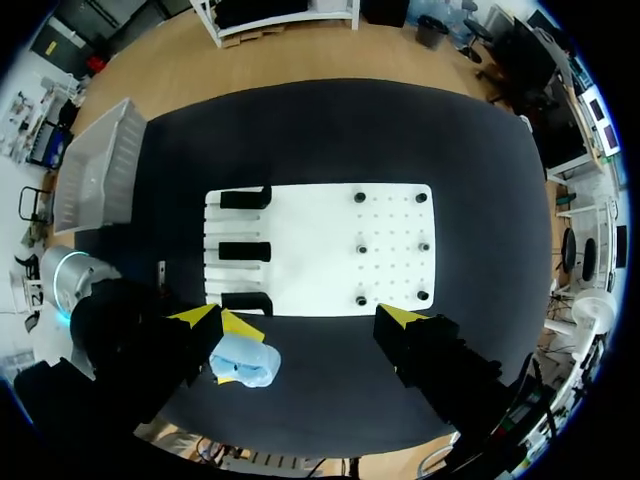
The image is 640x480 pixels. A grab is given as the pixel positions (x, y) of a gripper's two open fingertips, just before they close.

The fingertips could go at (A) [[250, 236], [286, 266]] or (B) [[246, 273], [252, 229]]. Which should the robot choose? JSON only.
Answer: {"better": "B", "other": "slips"}

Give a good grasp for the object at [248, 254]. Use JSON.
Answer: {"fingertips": [[249, 234], [249, 268]]}

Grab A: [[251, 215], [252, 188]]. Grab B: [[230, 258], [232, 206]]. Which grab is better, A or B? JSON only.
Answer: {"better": "A", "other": "finger_hits_object"}

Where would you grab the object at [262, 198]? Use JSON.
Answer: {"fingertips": [[249, 219], [250, 184]]}

